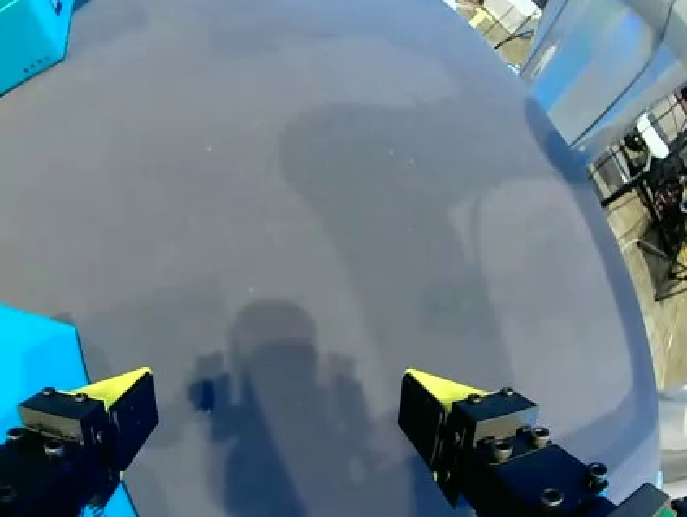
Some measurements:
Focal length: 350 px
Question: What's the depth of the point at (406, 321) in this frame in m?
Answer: approx. 0.292 m

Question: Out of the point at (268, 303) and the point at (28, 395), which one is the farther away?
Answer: the point at (268, 303)

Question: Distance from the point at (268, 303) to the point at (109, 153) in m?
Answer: approx. 0.235 m

